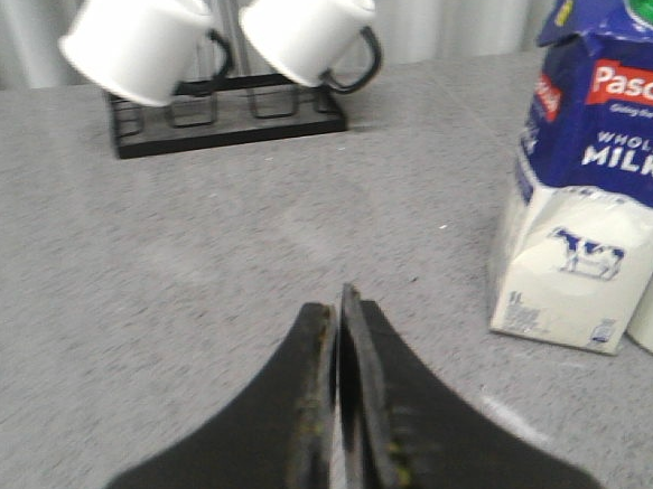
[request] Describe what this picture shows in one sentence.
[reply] A dark gripper reaches over a speckled grey countertop with two white mugs on a black rack at the back and a blue and white milk carton on the right.
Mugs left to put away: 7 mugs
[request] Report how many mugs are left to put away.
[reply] There are 7 mugs left to put away.
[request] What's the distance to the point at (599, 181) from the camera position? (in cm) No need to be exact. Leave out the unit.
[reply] 26
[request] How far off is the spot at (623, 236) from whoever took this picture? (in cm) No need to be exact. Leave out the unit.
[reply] 28
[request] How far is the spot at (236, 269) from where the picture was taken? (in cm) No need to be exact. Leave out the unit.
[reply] 39
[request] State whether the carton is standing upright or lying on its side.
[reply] The carton is standing upright.
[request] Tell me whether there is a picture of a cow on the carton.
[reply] Yes, the carton has a picture of a cow on it.
